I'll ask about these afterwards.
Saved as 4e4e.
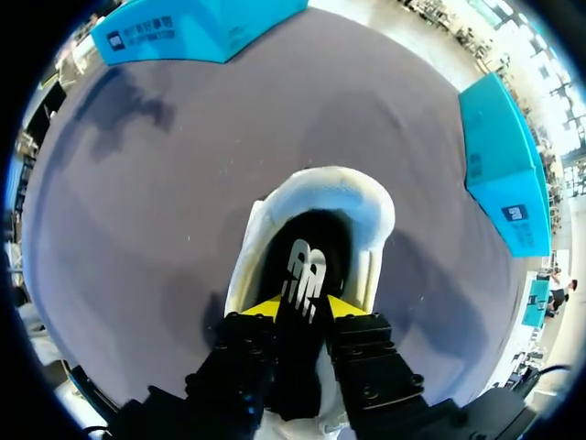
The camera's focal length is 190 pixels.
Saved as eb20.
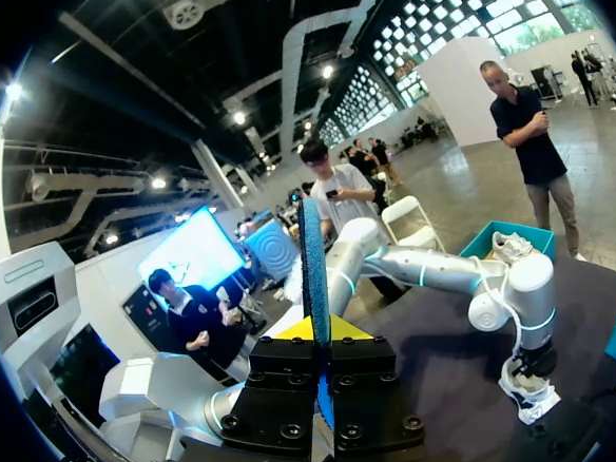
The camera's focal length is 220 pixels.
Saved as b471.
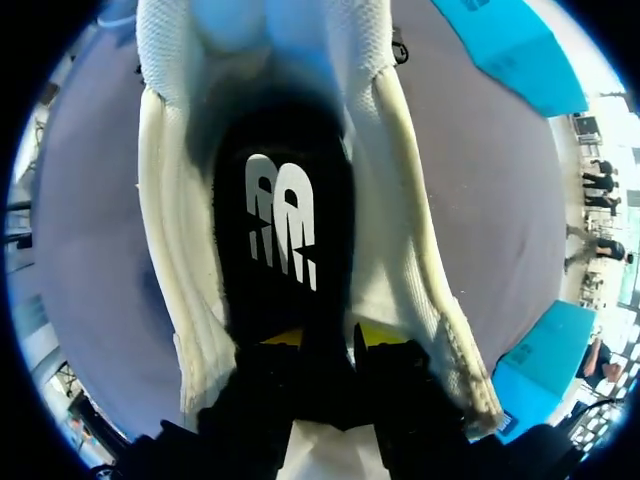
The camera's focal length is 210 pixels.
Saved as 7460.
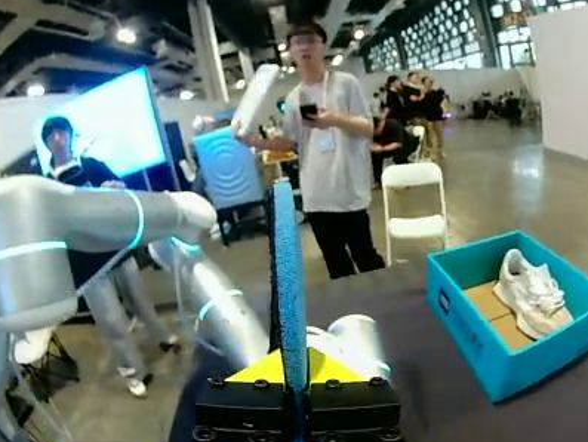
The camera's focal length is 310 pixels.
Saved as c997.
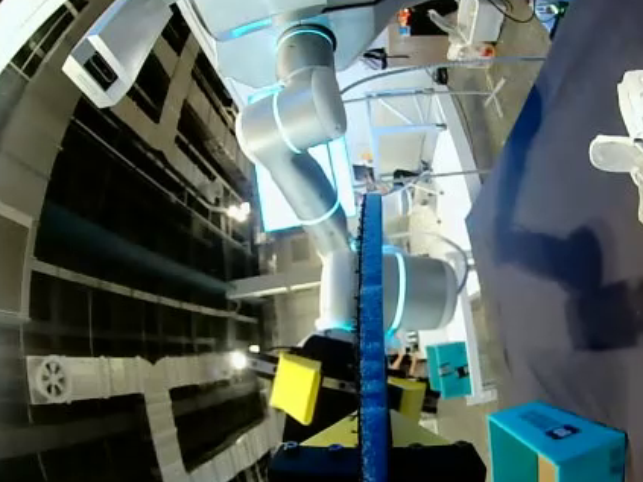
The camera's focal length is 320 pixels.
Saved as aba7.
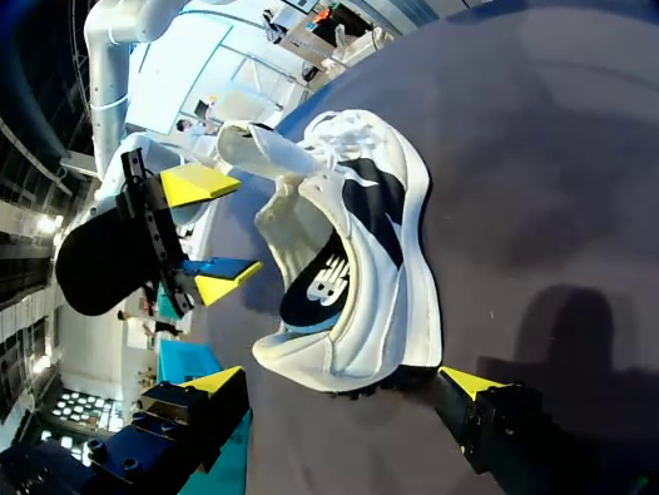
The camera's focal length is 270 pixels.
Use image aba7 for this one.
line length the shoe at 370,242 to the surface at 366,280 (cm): 3
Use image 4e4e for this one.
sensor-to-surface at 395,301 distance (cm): 19
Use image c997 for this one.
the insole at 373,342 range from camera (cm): 8
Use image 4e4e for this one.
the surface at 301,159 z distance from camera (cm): 18
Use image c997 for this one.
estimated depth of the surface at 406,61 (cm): 269
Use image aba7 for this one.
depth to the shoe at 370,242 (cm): 16
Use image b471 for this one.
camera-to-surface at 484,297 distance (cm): 17
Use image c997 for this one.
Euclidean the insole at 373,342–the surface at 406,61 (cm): 325
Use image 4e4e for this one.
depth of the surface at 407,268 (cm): 20
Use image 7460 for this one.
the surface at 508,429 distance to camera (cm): 35
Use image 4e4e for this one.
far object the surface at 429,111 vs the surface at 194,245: surface at 429,111
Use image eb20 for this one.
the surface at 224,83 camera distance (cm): 391
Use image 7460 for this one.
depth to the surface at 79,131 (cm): 173
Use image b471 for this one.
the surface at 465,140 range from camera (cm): 14
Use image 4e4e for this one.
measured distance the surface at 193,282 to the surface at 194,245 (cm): 4
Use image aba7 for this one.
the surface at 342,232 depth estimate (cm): 16
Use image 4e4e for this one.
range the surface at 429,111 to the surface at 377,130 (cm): 15
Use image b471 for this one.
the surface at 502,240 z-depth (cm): 17
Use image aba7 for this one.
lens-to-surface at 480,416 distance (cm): 6
